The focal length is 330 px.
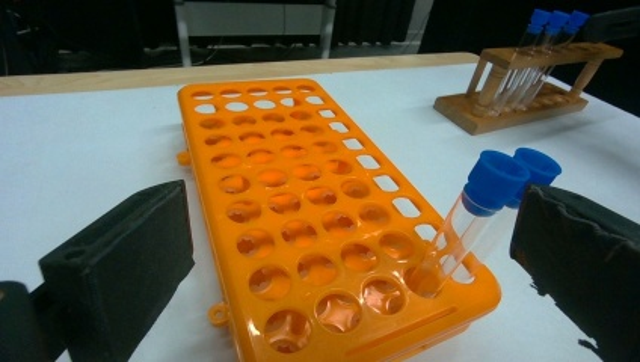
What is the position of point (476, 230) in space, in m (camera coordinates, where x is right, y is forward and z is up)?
(0.059, 0.123, -0.018)

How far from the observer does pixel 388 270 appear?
156mm

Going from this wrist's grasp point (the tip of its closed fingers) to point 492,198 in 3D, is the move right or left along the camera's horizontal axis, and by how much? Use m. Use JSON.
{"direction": "right", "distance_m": 0.048}

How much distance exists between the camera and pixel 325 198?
0.196 metres

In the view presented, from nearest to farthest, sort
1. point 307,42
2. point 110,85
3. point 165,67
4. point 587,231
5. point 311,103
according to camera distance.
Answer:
1. point 587,231
2. point 311,103
3. point 110,85
4. point 165,67
5. point 307,42

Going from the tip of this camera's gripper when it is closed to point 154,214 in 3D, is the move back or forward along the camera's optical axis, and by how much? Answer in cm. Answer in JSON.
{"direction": "back", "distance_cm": 4.3}

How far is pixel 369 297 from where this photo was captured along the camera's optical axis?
147mm

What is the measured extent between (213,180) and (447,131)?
0.280 metres

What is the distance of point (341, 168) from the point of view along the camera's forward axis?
221 mm

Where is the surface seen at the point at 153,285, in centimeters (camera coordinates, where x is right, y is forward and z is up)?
(-3.6, 6.9, -2.2)

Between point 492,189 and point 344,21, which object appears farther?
point 344,21

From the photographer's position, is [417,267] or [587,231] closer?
[587,231]

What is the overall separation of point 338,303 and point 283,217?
0.053 meters

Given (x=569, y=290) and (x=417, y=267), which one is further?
(x=417, y=267)

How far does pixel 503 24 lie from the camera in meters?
1.175

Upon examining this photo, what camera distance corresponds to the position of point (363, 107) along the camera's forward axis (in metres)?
0.389

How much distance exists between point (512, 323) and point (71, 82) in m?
0.494

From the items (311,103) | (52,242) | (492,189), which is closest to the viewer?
(492,189)

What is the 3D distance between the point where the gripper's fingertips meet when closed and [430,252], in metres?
0.055

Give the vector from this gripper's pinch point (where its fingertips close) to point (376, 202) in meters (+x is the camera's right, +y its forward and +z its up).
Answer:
(0.023, 0.077, -0.005)

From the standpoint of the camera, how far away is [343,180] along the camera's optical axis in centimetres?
20.2

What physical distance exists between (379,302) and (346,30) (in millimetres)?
2554

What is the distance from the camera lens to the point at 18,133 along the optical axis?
27.1 centimetres

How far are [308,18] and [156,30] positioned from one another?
35.35 inches

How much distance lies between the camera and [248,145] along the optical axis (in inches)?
8.59

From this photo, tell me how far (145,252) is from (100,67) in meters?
2.011

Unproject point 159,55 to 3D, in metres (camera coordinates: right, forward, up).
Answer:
(-0.948, 1.920, 0.747)
